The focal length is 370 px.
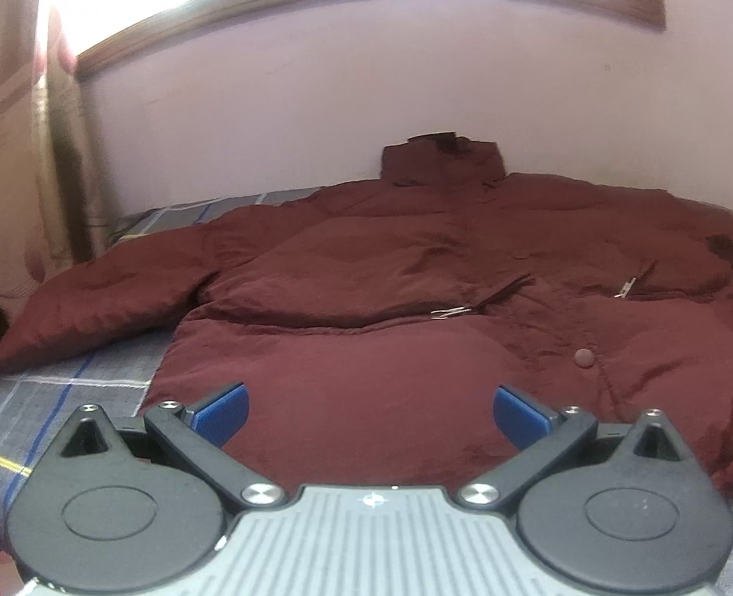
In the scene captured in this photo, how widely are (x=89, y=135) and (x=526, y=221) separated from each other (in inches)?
31.16

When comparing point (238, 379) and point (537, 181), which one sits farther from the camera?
point (537, 181)

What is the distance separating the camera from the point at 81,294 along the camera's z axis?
345 mm

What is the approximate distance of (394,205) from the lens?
45.3 cm

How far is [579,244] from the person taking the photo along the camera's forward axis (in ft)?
1.098

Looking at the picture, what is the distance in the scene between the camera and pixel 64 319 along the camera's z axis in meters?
0.308

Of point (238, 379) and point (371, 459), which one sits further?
point (238, 379)

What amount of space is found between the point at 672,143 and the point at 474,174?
0.509 metres

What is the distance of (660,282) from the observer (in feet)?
0.849

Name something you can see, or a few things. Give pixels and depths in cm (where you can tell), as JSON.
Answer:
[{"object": "pale wall", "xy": [377, 88], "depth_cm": 56.6}, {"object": "curtain", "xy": [22, 138]}, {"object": "large maroon puffer jacket", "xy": [402, 283], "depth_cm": 29.5}]

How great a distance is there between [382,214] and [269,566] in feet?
1.365

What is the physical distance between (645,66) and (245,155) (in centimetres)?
80.9

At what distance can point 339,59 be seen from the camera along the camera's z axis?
1.768 feet

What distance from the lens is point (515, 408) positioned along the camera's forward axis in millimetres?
114

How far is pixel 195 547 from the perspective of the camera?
0.043 meters

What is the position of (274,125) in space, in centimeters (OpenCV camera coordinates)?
(-16.4, -30.6, 60.5)

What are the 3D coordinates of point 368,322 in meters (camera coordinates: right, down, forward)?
(0.001, 0.017, 0.271)

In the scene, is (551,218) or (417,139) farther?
(417,139)
